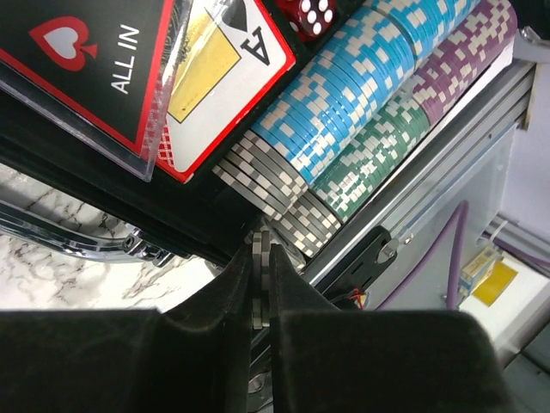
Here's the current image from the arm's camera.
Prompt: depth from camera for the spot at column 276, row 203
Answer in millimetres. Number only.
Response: 139

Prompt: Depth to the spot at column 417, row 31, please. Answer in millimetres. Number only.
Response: 133

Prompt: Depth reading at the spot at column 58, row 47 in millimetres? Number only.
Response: 79

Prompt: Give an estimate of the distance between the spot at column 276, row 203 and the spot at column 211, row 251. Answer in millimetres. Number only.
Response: 37

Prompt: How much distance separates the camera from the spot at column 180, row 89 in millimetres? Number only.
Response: 109

